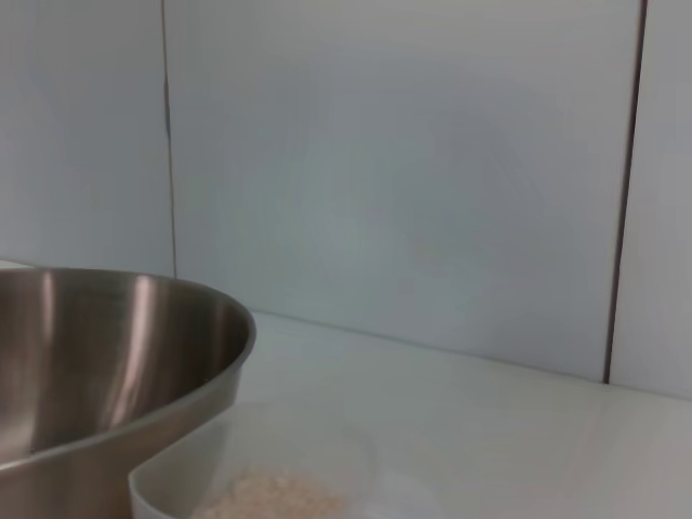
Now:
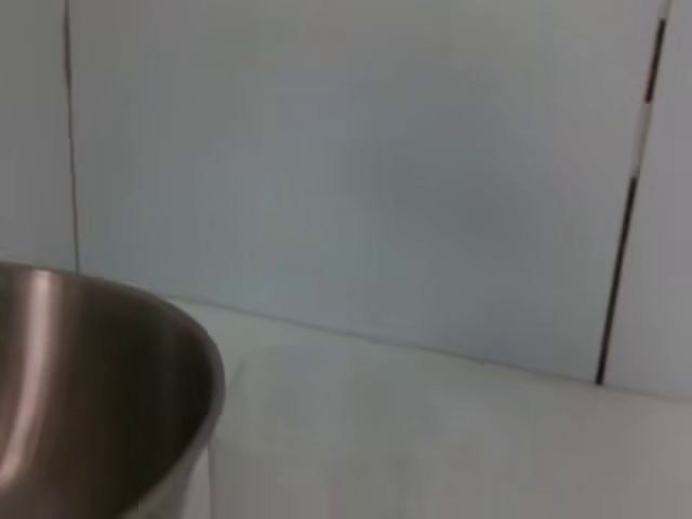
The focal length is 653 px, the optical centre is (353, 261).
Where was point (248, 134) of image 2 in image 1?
[307, 174]
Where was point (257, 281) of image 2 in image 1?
[317, 296]
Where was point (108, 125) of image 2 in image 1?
[200, 171]
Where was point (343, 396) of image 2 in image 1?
[377, 386]
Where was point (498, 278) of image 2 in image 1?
[515, 290]
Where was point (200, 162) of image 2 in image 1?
[271, 198]
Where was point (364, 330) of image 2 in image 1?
[405, 336]
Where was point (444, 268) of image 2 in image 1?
[469, 282]
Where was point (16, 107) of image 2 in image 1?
[130, 158]
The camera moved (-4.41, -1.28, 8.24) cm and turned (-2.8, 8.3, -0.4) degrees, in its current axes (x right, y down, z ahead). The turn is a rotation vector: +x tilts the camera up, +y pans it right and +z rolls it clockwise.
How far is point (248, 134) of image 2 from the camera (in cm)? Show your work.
Match in image 1: (307, 174)
Lens distortion: small
Corrected for the turn = (307, 174) rotated by (2.8, -8.3, 0.4) degrees = (210, 138)
Disparity in x = 210 - 248 = -38 px
Pixels from centre = 210 - 353 = -143 px
Depth = (focal length * move right - pixels from centre * move ahead) / disparity = (653 * (-4.41) - (-143) * 8.24) / (-38) = (-2879.73 - (-1178.32)) / (-38) = -1701.41 / (-38) = 44.8 cm
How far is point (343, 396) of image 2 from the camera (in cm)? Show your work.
Match in image 1: (377, 386)
Lens distortion: small
Corrected for the turn = (377, 386) rotated by (2.8, -8.3, 0.4) degrees = (282, 354)
Disparity in x = 282 - 343 = -61 px
Pixels from centre = 282 - 353 = -71 px
Depth = (focal length * move right - pixels from centre * move ahead) / disparity = (653 * (-4.41) - (-71) * 8.24) / (-61) = (-2879.73 - (-585.04)) / (-61) = -2294.69 / (-61) = 37.6 cm
